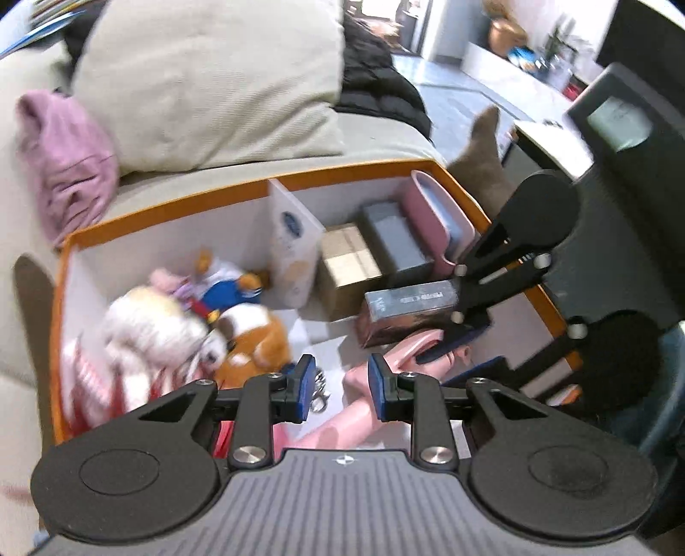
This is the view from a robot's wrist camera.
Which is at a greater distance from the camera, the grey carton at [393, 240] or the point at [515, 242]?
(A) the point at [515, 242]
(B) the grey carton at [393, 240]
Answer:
(B) the grey carton at [393, 240]
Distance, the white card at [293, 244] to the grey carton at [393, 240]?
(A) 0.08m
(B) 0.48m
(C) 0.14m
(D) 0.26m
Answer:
(A) 0.08m
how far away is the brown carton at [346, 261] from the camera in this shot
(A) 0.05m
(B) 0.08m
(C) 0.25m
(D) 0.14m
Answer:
(C) 0.25m
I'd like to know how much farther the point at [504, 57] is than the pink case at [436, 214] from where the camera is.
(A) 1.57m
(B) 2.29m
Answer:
(A) 1.57m
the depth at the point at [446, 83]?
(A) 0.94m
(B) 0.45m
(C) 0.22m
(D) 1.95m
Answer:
(D) 1.95m
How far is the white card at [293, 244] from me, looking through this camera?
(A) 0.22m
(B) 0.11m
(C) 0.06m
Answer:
(A) 0.22m
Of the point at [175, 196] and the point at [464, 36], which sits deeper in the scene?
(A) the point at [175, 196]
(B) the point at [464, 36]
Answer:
(B) the point at [464, 36]
